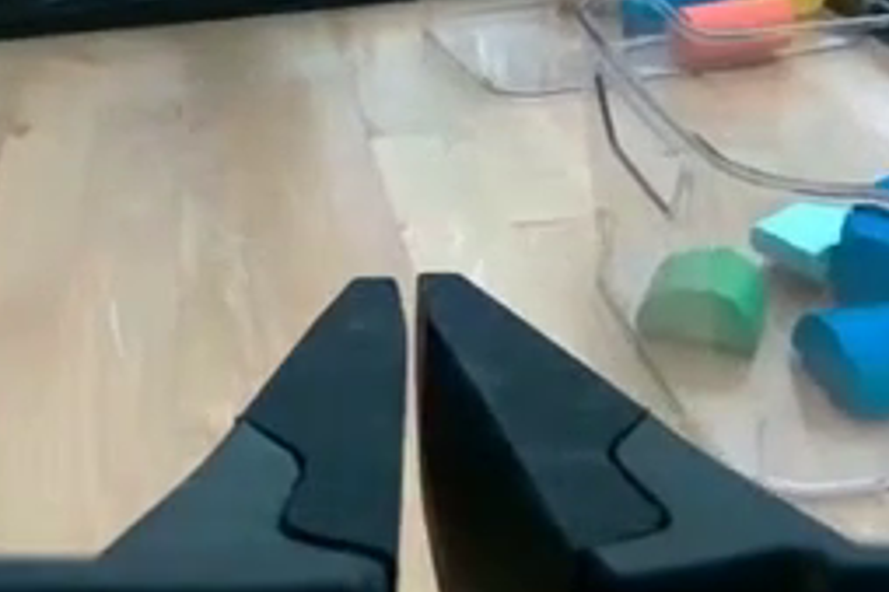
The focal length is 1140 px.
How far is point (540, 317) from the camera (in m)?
0.417
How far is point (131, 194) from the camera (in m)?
0.534
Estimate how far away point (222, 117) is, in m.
0.611
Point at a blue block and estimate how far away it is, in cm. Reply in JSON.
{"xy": [866, 348], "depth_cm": 35.2}
